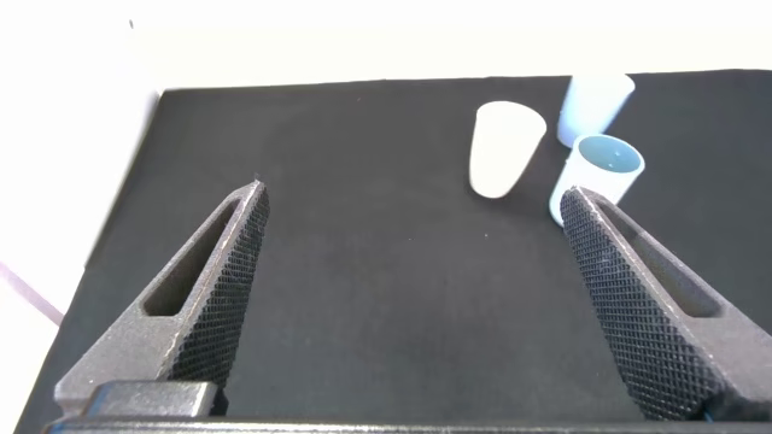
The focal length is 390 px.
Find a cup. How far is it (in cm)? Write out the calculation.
Position in the image: (598, 92)
Edges: (567, 91), (612, 121)
Span in pixels = sqrt((612 - 567)**2 + (121 - 91)**2) = 54 px
Physical span ~ 7.4 cm
Distance from the camera = focal length * physical span / span in pixels = 390 * 7.4 / 54 = 53.4 cm
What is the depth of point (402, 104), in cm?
66.2
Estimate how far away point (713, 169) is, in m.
0.551
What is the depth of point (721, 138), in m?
0.608
